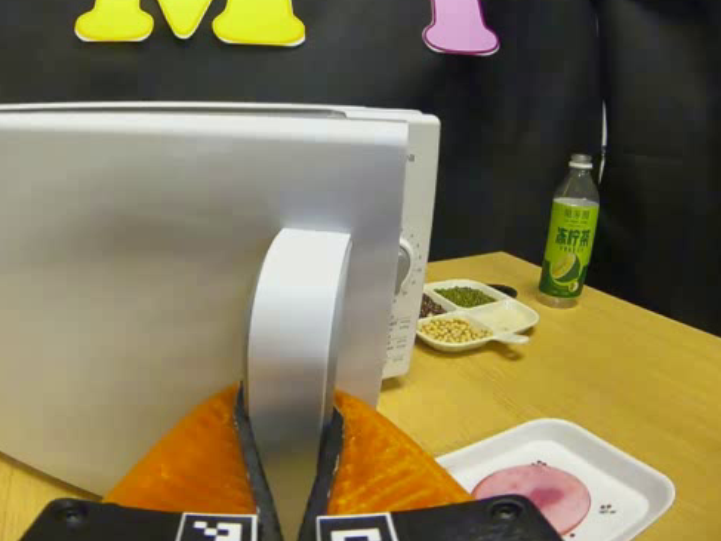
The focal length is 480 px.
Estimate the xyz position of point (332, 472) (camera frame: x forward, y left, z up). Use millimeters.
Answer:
(100, 5, -53)

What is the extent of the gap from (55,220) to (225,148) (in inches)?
2.39

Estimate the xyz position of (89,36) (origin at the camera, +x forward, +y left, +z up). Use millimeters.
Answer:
(481, 360, 344)

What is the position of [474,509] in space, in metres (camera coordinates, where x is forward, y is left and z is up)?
(0.078, -0.023, -0.052)

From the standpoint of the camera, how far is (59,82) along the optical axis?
485 millimetres

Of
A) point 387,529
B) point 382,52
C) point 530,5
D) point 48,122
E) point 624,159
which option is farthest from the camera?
point 624,159

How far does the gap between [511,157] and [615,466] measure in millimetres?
710

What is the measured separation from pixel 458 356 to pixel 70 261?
0.388 metres

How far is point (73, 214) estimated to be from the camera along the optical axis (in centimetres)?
12.0

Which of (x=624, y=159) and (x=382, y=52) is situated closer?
(x=382, y=52)

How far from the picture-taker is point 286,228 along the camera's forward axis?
0.122 metres

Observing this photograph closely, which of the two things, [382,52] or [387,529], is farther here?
[382,52]

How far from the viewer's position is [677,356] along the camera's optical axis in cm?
44.3

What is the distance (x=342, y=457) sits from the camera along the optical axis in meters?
0.107

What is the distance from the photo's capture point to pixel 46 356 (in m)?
0.138

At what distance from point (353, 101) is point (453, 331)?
1.426 ft

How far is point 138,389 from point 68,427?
48 millimetres

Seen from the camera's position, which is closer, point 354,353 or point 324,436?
point 324,436

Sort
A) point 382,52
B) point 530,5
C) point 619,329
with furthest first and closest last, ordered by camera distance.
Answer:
point 530,5 → point 382,52 → point 619,329

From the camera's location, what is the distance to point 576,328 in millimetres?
513

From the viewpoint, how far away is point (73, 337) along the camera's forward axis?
0.135 metres

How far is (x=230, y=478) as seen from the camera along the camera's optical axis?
0.311ft

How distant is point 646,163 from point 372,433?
994 mm
